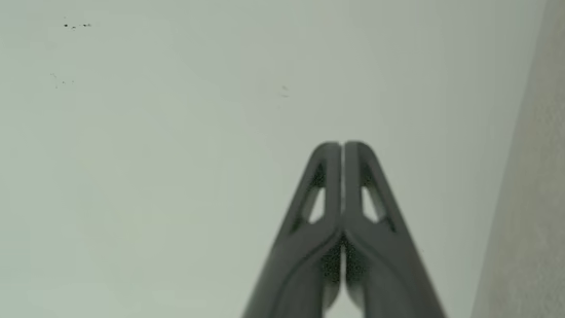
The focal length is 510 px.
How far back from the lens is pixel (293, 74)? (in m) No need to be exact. 0.64
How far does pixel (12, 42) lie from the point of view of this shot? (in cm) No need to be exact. 66
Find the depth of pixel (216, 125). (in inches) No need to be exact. 28
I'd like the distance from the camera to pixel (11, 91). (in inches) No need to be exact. 28
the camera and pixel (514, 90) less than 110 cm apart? Yes.
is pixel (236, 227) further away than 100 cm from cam No.
